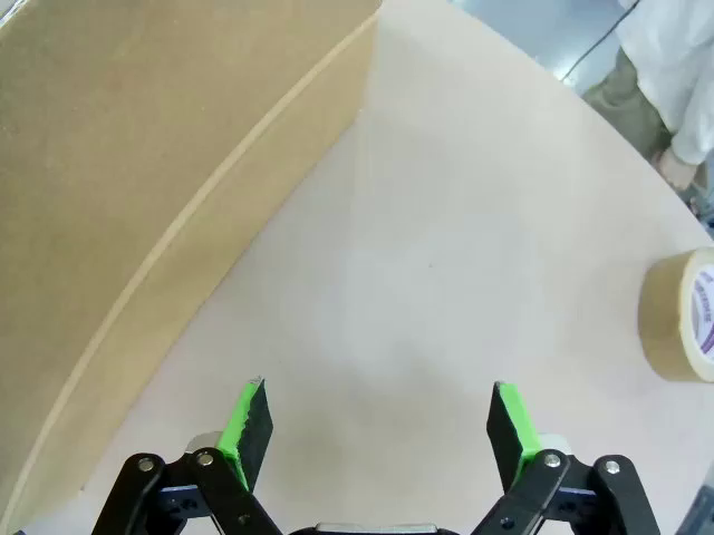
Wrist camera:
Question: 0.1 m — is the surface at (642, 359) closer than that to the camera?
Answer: Nope

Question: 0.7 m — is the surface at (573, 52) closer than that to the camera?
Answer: Nope

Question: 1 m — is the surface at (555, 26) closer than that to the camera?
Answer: Nope

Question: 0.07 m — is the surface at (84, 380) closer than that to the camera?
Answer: Nope

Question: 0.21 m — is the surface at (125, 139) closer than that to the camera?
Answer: Yep

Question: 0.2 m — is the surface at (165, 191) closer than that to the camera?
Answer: Yep

